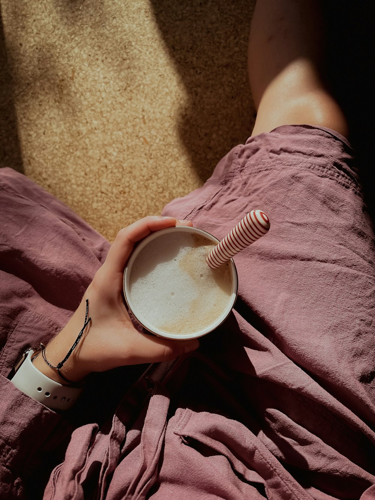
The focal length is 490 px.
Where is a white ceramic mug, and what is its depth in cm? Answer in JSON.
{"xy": [164, 241], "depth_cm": 36.5}
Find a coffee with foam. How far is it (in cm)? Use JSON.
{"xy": [179, 284], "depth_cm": 36.3}
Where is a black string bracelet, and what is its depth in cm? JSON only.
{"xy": [70, 350], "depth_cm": 38.6}
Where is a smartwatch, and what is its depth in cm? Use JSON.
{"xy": [42, 383], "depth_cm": 40.3}
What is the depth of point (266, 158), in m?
0.43
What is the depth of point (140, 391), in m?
0.42
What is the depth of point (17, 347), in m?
0.42
